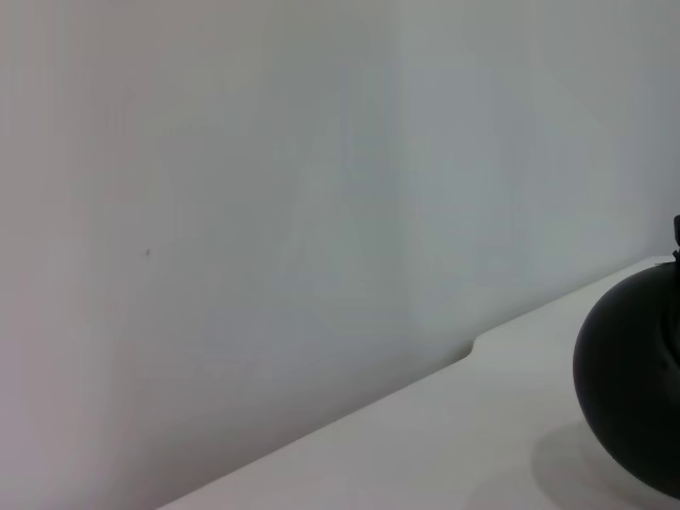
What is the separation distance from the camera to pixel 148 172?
0.400 m

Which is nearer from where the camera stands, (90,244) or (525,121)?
(90,244)

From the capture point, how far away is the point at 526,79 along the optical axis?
24.79 inches

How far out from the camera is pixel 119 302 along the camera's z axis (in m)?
0.405

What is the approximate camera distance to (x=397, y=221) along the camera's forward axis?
55.2cm

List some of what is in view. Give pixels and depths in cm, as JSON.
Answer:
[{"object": "pale wall", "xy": [318, 211], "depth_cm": 49.3}]

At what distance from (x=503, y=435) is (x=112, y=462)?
26.9cm

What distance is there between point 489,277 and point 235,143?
32.7cm

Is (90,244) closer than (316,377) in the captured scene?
Yes

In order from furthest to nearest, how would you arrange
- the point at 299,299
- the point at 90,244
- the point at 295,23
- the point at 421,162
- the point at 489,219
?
the point at 489,219 > the point at 421,162 > the point at 299,299 > the point at 295,23 > the point at 90,244

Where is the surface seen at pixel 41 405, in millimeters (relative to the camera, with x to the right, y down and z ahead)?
(-172, 87, 386)

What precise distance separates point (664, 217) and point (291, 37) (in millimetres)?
650

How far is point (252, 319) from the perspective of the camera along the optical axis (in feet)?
1.550

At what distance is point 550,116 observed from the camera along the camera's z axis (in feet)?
2.191

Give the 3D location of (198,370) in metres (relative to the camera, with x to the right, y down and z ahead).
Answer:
(-0.094, 0.078, 0.451)

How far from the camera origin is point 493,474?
1.388 feet

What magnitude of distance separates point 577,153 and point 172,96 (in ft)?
1.579

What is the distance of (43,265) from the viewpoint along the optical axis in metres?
0.371
